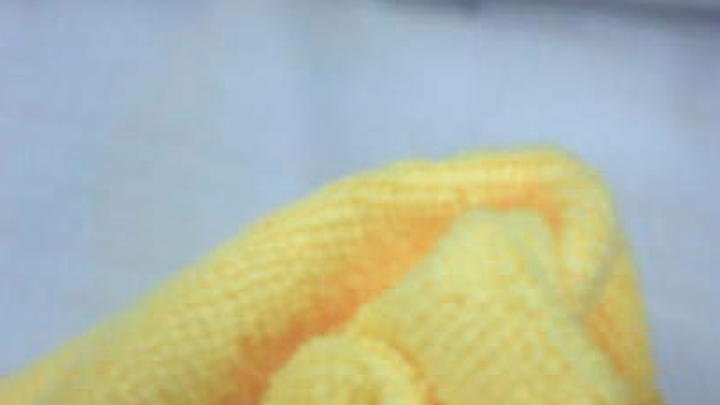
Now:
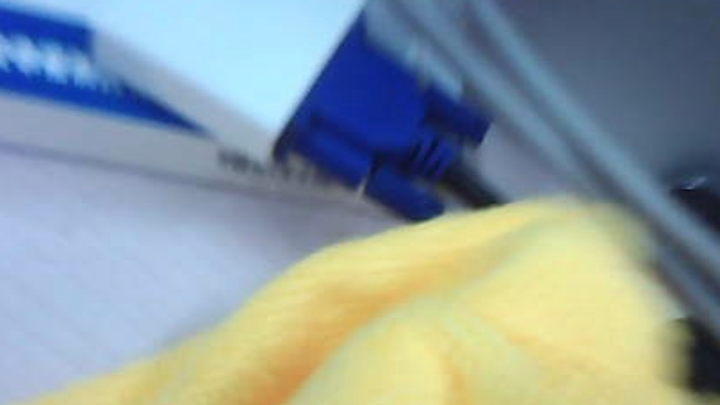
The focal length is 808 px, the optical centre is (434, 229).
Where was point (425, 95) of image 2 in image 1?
out of view
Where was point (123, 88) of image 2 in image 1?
out of view
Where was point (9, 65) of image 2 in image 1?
out of view
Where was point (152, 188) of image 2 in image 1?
out of view
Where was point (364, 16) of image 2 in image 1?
out of view
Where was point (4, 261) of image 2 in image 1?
out of view
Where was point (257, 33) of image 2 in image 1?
out of view
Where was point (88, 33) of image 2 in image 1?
out of view
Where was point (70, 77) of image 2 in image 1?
out of view
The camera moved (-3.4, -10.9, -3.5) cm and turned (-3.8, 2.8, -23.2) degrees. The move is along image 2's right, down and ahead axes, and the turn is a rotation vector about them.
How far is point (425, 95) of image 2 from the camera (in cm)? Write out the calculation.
In image 1: out of view, so can't triangulate
Estimated depth ≈ 17.9 cm
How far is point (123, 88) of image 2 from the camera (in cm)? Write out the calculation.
In image 1: out of view, so can't triangulate
Estimated depth ≈ 16.5 cm
